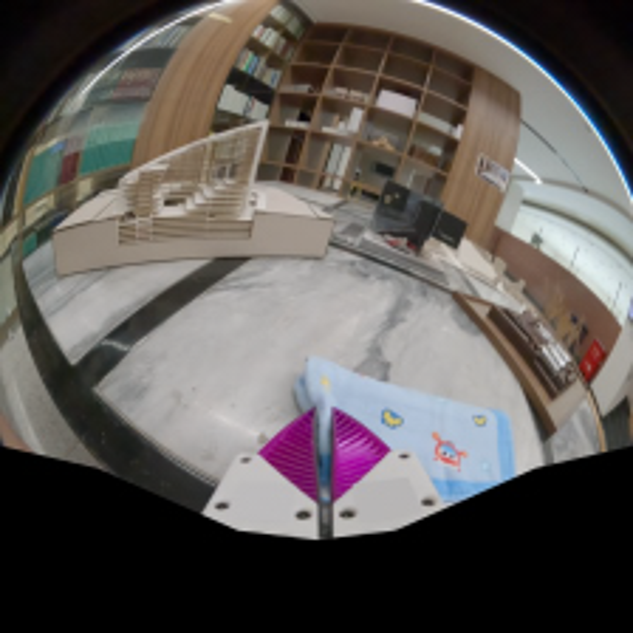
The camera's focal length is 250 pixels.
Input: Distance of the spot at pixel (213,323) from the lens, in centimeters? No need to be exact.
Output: 26
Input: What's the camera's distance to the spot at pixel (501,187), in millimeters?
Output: 1921
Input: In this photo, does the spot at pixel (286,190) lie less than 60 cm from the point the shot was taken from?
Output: no
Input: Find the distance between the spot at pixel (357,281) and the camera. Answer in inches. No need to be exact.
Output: 18
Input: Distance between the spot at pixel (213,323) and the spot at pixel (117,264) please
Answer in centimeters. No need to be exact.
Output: 23
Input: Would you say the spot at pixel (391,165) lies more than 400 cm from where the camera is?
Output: yes
